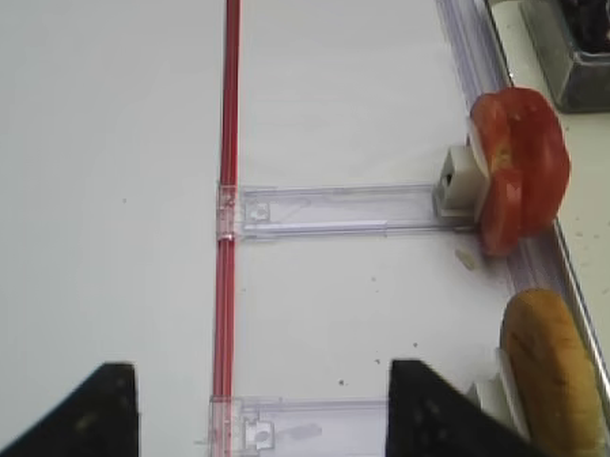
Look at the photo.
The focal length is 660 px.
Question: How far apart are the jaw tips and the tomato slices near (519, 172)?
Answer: 10.6 inches

